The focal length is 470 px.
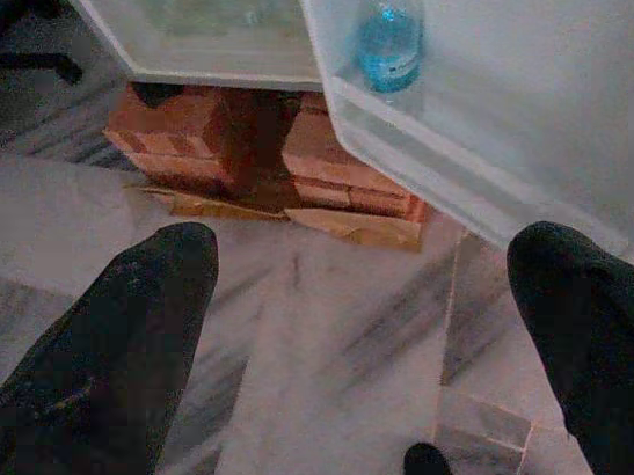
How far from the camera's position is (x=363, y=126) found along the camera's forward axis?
46.7cm

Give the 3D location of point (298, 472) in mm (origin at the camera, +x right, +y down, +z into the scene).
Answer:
(-28, 349, 711)

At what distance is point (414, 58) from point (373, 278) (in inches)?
17.58

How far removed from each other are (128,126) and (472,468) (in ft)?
2.477

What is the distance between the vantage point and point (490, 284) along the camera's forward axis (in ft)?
2.433

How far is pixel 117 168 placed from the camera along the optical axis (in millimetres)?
990

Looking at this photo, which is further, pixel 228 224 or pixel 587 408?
pixel 228 224

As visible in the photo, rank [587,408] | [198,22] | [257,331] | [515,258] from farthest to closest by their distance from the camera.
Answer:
[257,331] → [198,22] → [515,258] → [587,408]

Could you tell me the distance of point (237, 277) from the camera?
2.793ft

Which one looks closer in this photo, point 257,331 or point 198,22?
point 198,22

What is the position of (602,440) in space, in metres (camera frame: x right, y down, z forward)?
(0.042, 0.030, 0.069)

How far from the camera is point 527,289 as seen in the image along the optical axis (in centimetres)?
9.1

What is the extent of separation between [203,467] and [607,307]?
31.33 inches

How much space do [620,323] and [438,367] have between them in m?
0.690

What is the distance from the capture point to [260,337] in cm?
80.3

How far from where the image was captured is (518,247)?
0.097 metres

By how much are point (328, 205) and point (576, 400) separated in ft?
2.379

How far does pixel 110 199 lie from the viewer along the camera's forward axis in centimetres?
96.7

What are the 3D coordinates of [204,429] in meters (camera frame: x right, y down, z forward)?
(-0.180, 0.307, 0.769)

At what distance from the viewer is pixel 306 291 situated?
0.813 metres

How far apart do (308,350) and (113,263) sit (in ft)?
2.357

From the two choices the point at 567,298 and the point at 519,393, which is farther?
the point at 519,393

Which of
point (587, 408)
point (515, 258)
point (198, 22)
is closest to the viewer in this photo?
point (587, 408)
